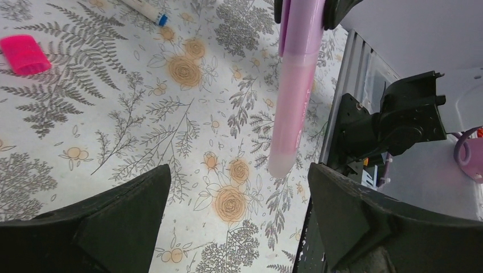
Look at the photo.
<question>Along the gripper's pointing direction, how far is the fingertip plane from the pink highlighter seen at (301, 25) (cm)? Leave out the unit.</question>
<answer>2.7</answer>
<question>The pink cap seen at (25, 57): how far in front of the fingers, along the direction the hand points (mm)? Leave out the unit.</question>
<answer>110</answer>
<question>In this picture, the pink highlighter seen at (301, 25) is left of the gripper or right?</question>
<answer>right</answer>
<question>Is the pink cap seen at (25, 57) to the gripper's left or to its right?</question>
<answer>left</answer>
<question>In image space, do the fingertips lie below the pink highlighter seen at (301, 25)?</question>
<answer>yes</answer>
